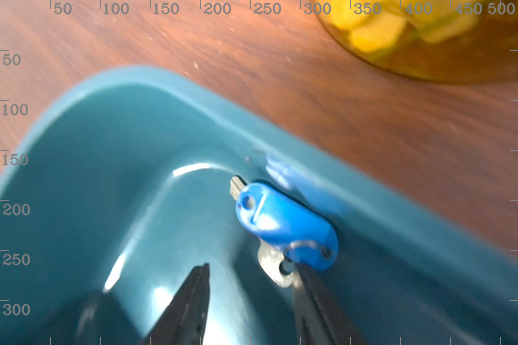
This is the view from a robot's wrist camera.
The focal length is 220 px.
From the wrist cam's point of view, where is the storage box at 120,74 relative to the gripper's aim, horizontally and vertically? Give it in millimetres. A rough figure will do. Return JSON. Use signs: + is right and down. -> {"right_mm": -40, "down_mm": -76}
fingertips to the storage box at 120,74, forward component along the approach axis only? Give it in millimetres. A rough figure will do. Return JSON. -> {"estimate_mm": 14}
